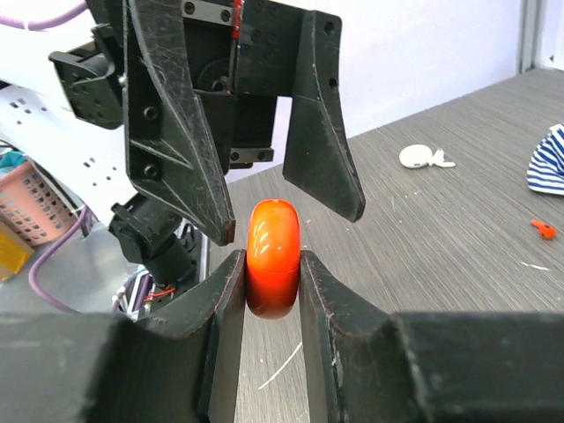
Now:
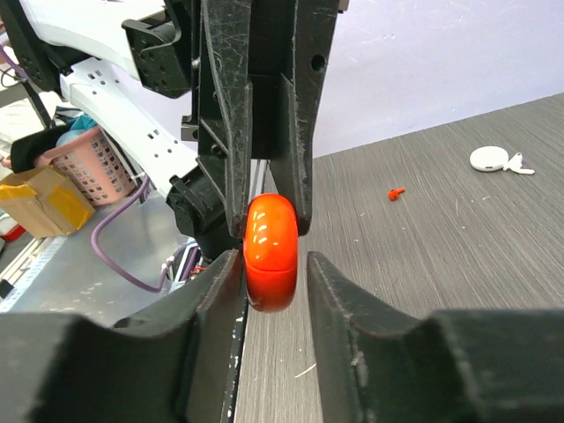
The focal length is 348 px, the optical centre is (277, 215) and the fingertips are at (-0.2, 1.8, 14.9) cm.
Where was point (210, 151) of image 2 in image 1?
[144, 174]
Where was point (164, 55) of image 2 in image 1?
[98, 88]
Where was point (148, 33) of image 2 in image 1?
[79, 67]
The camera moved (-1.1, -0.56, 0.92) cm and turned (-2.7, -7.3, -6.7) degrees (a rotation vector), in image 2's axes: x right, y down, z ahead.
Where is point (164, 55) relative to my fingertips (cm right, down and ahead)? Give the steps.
Match in image 1: (98, 88)
Lens distortion: small
Corrected for the turn = (98, 88) rotated by (2.7, 7.3, 6.7) degrees = (164, 59)
Disparity in y = 59 − 55 = 4 px, too small to triangulate
Depth ≈ 27.3 cm
Right of the camera ≈ -9.0 cm
Down from the camera ≈ -12.7 cm
Offset = (right, down, depth) − fingertips = (-9.0, -12.7, 27.3) − (-0.2, 1.8, 14.9) = (-8.8, -14.5, 12.4) cm
If I closed now, would that point be between the fingertips? no
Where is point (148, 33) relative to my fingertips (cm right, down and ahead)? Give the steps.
Match in image 1: (79, 67)
Lens distortion: small
Corrected for the turn = (79, 67) rotated by (2.7, 7.3, 6.7) degrees = (149, 38)
Disparity in y = 38 − 33 = 5 px, too small to triangulate
Depth ≈ 27.4 cm
Right of the camera ≈ -10.3 cm
Down from the camera ≈ -14.5 cm
Offset = (right, down, depth) − fingertips = (-10.3, -14.5, 27.4) − (-0.2, 1.8, 14.9) = (-10.1, -16.3, 12.5) cm
If I closed now, would that point be between the fingertips? no
